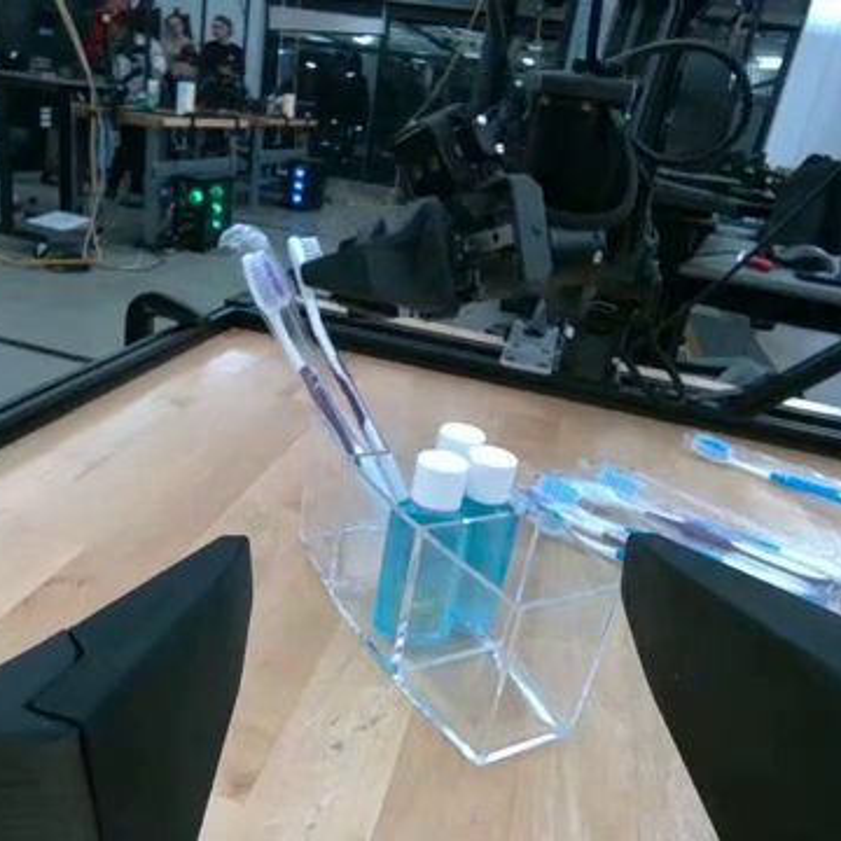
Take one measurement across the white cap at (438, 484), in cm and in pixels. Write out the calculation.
Real span ≈ 2.6 cm
Endpoints: (435, 511), (444, 450)
Apparent span = sqrt((444 - 435)^2 + (511 - 450)^2) = 62 px
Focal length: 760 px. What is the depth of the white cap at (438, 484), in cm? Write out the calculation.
Distance = focal length * real span / apparent span = 760 * 2.6 / 62 = 31.9 cm
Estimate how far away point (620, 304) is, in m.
0.695
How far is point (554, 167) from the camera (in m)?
0.436
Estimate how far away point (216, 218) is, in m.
3.909
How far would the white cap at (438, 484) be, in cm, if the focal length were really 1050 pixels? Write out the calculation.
Distance = focal length * real span / apparent span = 1050 * 2.6 / 62 = 44.0 cm
